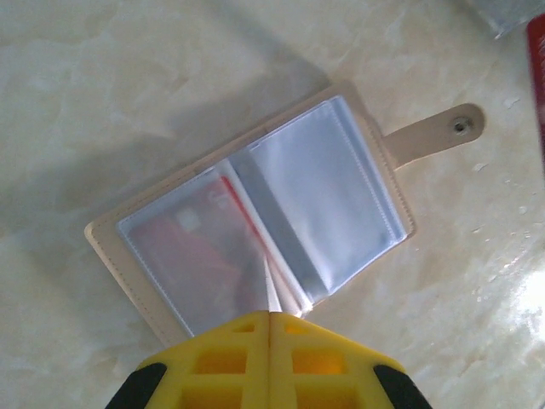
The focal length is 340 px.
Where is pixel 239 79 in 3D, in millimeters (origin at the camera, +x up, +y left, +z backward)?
(66, 14, -174)

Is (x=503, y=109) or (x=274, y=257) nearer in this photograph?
(x=274, y=257)

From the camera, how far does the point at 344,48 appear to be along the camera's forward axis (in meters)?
0.19

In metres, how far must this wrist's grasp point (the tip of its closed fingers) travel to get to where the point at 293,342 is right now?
0.02

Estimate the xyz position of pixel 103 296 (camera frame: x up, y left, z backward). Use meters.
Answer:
(-0.043, 0.079, -0.161)

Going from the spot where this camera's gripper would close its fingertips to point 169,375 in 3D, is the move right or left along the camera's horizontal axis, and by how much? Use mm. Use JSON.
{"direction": "left", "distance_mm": 19}

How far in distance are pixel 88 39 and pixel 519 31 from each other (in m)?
0.27

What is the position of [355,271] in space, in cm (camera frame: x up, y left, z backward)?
(-3.7, -5.2, -19.6)

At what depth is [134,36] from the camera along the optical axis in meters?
0.16

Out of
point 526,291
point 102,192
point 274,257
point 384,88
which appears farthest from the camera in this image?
point 526,291

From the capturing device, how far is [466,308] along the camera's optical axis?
23.2cm

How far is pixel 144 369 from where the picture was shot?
6.3cm

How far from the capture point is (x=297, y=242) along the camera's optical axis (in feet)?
0.60

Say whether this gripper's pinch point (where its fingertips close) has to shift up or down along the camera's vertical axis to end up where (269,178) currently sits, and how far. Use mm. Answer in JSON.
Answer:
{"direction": "up", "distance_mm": 49}

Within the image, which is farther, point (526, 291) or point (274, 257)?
point (526, 291)

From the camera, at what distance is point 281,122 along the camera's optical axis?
18.1cm

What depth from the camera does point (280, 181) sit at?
6.95 inches

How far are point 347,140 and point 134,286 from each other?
137 millimetres

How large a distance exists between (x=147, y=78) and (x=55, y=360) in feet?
0.46

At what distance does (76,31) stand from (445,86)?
0.21m

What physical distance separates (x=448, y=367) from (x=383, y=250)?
106 mm

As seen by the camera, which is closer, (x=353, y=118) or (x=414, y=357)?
(x=353, y=118)

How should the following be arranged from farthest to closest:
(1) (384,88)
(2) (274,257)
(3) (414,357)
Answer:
(3) (414,357)
(1) (384,88)
(2) (274,257)

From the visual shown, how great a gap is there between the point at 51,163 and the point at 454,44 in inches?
9.57

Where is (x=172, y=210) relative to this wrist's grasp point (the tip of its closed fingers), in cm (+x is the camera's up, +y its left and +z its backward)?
(3.3, 4.7, -7.1)

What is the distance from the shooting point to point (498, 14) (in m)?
0.22

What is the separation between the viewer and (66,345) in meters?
0.16
